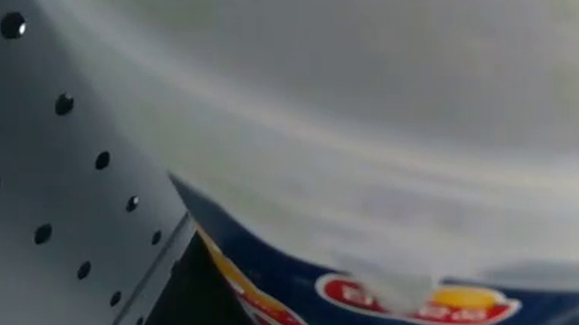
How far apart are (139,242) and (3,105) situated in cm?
7.8

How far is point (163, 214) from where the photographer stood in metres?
0.19

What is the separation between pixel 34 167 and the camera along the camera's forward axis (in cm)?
13.2

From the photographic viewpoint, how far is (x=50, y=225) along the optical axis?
0.14 meters

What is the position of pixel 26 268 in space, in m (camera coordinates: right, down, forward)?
(-0.070, 0.028, 0.141)

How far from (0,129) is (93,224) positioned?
0.159 ft

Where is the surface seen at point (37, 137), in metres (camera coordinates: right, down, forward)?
(-0.062, -0.006, 0.130)

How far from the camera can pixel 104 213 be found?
163 millimetres

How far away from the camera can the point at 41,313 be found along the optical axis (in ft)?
0.50

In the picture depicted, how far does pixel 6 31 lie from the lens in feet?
0.37

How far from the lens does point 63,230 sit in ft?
0.49

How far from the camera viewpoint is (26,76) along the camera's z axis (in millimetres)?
120

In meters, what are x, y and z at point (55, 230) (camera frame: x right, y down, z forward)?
(-0.064, 0.019, 0.146)

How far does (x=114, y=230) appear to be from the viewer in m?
0.17
